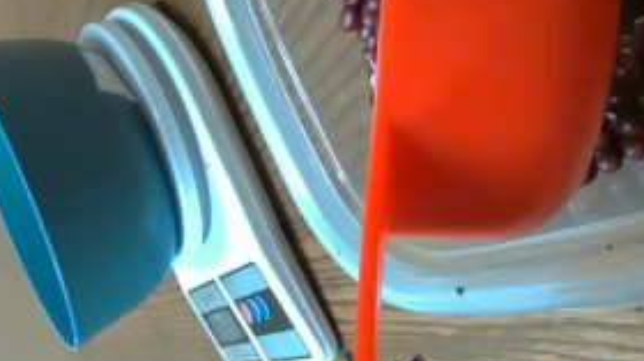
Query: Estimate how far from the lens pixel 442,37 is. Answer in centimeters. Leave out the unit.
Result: 9.2
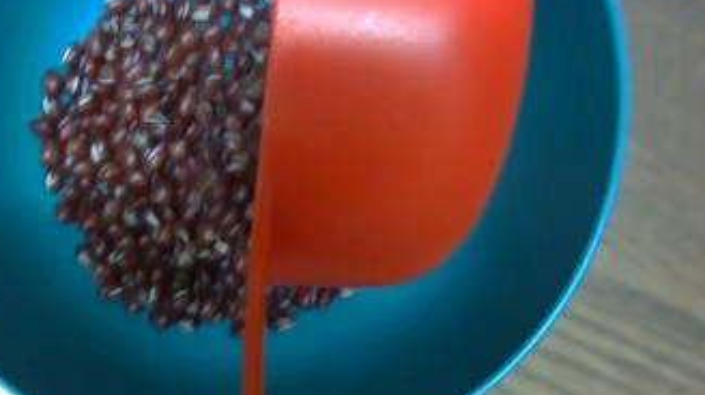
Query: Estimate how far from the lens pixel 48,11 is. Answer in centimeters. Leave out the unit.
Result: 19.6
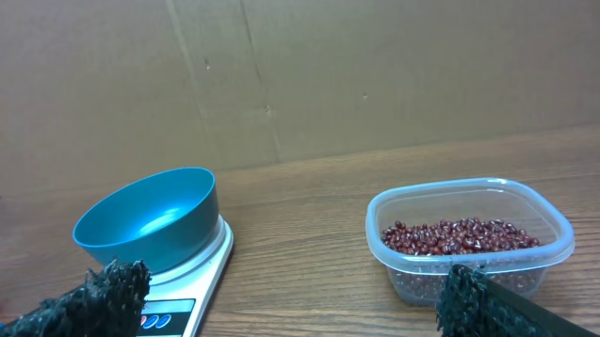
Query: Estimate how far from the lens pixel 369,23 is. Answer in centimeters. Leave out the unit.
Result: 51.9
